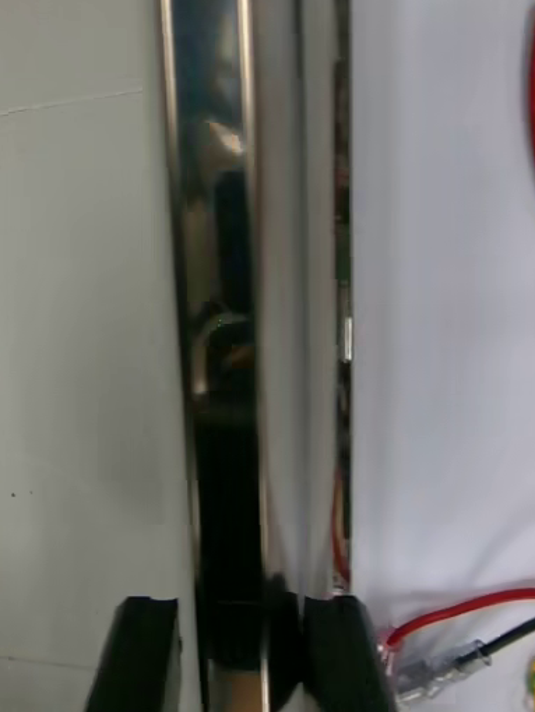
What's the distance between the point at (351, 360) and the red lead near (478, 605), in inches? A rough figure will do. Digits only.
2
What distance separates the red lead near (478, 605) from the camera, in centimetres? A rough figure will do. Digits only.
11
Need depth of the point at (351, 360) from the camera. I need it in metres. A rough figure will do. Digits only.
0.10
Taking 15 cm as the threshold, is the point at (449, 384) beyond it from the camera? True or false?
False
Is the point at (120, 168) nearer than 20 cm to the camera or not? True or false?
True
